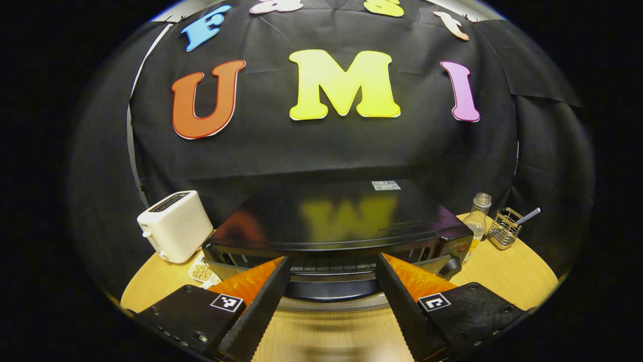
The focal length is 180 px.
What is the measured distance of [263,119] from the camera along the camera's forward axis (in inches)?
18.78

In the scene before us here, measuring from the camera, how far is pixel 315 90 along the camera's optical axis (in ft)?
1.515

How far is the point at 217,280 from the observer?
26.4 cm

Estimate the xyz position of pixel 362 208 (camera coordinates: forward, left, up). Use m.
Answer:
(0.218, -0.052, -0.039)

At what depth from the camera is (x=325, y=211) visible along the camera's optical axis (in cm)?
22.0

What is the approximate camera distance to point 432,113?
460 millimetres

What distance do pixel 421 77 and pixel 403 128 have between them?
0.233 metres

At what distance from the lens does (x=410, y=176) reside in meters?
0.509

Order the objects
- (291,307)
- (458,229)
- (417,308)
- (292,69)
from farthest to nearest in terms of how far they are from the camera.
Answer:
(292,69) > (291,307) > (458,229) > (417,308)

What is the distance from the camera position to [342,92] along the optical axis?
464mm

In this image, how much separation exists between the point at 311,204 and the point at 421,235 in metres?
0.148

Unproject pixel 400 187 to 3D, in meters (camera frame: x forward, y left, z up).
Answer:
(0.282, -0.132, -0.012)

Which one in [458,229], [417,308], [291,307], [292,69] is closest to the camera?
[417,308]

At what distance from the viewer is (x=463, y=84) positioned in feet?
1.337

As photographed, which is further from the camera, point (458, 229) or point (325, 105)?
point (325, 105)

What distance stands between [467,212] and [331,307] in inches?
27.10

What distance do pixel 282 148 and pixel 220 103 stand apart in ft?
0.907

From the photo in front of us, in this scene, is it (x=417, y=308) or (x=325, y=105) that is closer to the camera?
(x=417, y=308)

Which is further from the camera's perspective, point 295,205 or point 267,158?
point 267,158

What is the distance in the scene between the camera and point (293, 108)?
1.550 feet

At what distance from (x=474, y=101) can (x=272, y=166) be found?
0.766m

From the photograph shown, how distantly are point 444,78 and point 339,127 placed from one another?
1.480 ft

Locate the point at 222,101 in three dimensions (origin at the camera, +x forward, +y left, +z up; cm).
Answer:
(45.4, 31.7, 28.3)
